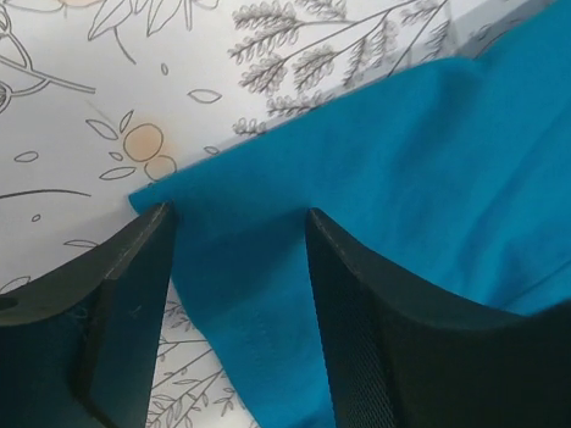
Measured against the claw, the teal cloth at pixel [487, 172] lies right.
